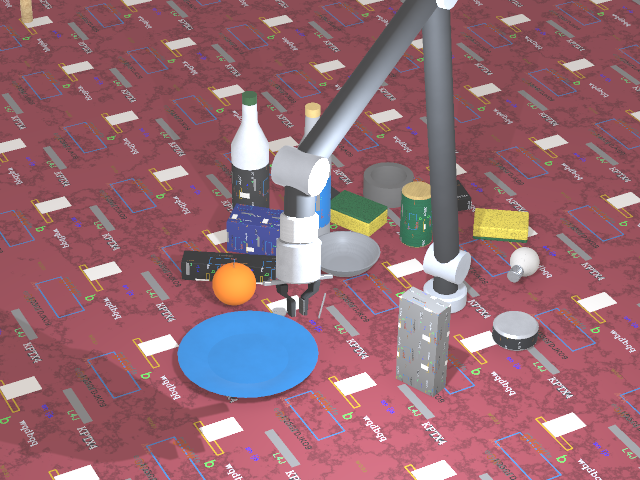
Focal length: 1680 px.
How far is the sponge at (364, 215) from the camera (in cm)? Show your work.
Real span ≈ 11.5 cm
Edge pixels: (331, 203), (383, 223)
Span in pixels = √((383 - 331)² + (223 - 203)²) = 56 px
Distance = focal length × real span / span in pixels = 1680 × 11.5 / 56 = 345.0 cm
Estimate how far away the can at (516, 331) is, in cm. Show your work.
Real span ≈ 8.3 cm
Edge pixels: (492, 331), (537, 331)
Span in pixels = 537 - 492 = 45 px
Distance = focal length × real span / span in pixels = 1680 × 8.3 / 45 = 309.9 cm
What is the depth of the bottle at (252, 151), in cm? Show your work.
Real span ≈ 7.3 cm
Edge pixels: (231, 151), (268, 151)
Span in pixels = 268 - 231 = 37 px
Distance = focal length × real span / span in pixels = 1680 × 7.3 / 37 = 331.5 cm
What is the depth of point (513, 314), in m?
3.14
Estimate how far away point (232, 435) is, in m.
2.90
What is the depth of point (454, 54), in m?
4.07
